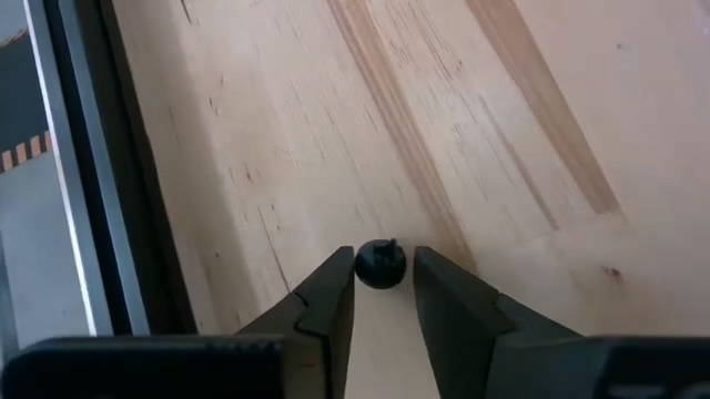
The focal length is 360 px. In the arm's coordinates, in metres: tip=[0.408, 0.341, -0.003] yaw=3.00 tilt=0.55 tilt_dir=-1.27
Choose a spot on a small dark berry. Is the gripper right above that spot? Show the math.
Small dark berry: at (379, 264)
Going straight down, the gripper lands at: (390, 265)
Gap right in the picture ≈ -0.002 m
Gap up in the picture ≈ 0.001 m
Picture right, in the arm's axes = (cos(yaw), sin(yaw)) = (cos(3.00), sin(3.00)) = (-0.990, 0.141)
Picture up, in the arm's axes = (-sin(yaw), cos(yaw)) = (-0.141, -0.990)
Move = gap right × picture right + gap up × picture up = -0.002 × (-0.990, 0.141) + 0.001 × (-0.141, -0.990) = (0.002, -0.001) m
Goal = tip + move = (0.408, 0.341) + (0.002, -0.001) = (0.410, 0.340) m
Distance to move = √(0.002² + (-0.001)²) = 0.002 m
Lined up (within 0.02 m)? 0.002 < 0.02, so yes
